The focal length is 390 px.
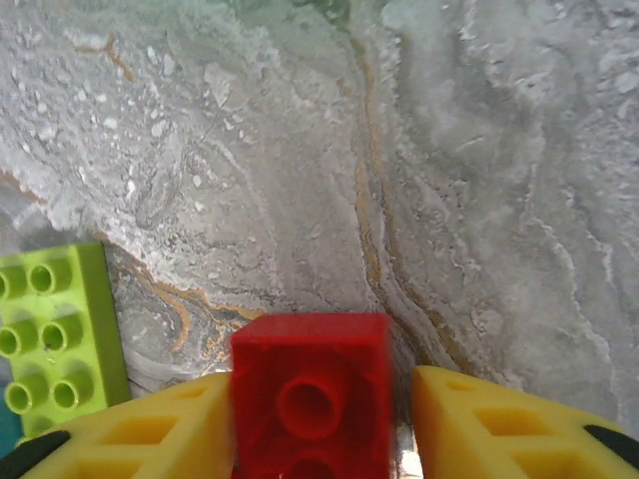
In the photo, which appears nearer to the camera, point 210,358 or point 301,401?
point 301,401

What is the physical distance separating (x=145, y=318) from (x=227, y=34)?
81mm

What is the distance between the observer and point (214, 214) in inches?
4.11

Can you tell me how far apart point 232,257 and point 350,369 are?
1.77 inches

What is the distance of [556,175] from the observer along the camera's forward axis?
84 mm

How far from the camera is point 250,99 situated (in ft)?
0.33

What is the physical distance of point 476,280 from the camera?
9.0 centimetres

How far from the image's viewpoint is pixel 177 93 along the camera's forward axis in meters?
0.10

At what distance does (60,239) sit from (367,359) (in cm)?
10.0

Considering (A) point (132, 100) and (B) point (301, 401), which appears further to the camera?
(A) point (132, 100)

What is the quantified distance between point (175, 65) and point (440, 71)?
68 millimetres

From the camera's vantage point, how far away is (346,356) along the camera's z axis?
7.8 cm

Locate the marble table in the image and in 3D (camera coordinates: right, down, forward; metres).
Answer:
(479, 150), at (0.036, -0.020, 0.088)

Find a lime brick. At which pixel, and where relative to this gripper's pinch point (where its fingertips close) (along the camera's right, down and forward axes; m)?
(50, 340), offset (-0.075, -0.008, 0.012)

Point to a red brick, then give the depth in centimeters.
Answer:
(311, 379), 7.6 centimeters

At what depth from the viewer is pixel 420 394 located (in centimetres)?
8.7

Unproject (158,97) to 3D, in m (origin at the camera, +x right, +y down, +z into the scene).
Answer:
(-0.044, -0.039, 0.105)

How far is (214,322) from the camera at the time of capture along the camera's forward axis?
0.11 metres

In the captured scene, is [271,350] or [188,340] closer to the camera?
[271,350]

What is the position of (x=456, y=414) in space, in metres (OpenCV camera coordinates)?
(0.024, 0.031, 0.068)
